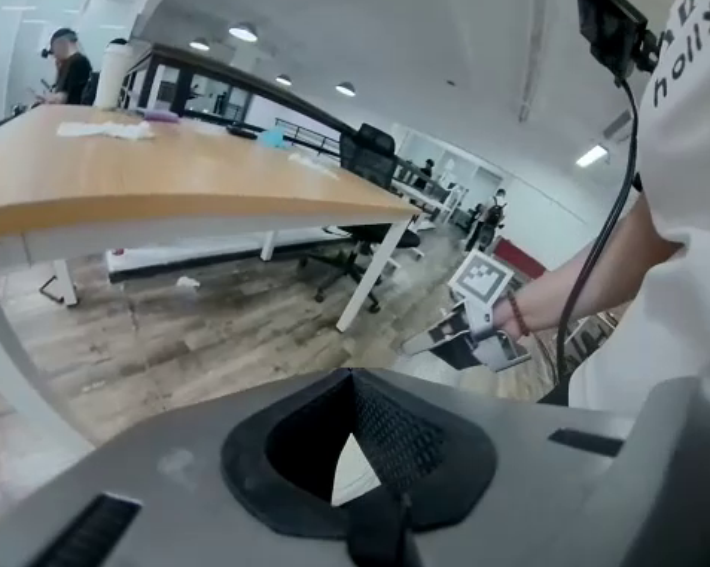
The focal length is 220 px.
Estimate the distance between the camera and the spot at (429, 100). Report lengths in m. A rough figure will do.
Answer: 4.0
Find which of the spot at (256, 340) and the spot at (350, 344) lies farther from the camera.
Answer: spot at (350, 344)
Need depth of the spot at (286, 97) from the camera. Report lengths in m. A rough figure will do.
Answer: 0.9
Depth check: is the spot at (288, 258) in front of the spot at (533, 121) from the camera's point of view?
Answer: Yes
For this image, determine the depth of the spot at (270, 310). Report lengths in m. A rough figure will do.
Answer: 1.1
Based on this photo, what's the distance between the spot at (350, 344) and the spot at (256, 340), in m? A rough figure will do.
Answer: 0.5
